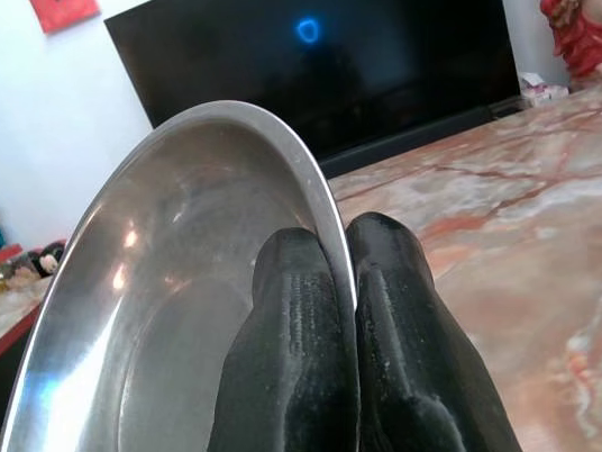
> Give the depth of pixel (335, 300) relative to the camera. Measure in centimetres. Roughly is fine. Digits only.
7
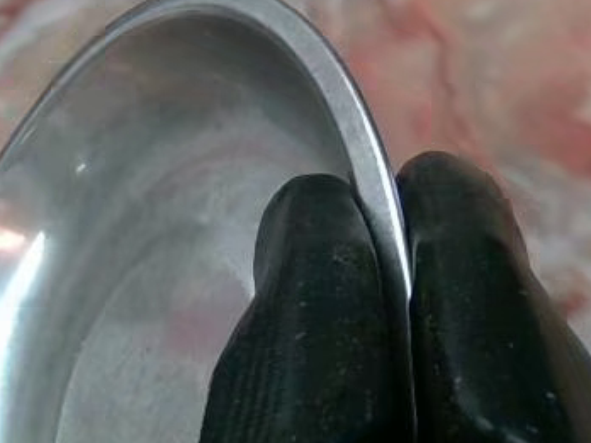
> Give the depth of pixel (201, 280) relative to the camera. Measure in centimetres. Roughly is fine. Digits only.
16
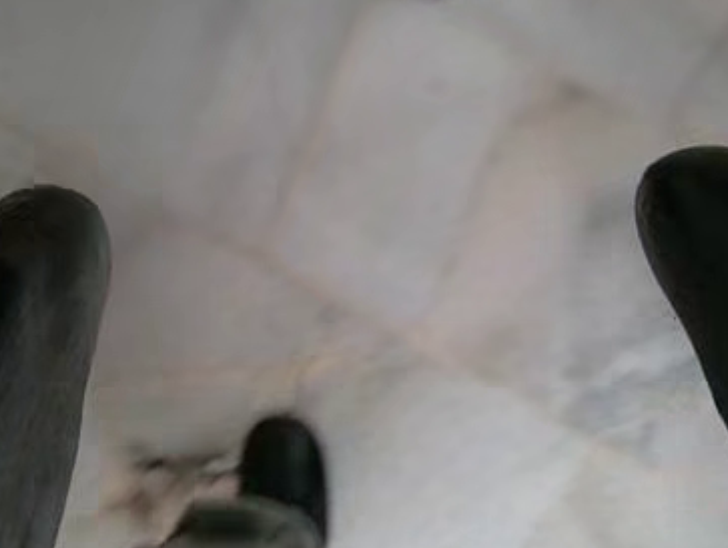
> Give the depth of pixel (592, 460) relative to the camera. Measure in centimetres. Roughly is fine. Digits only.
66
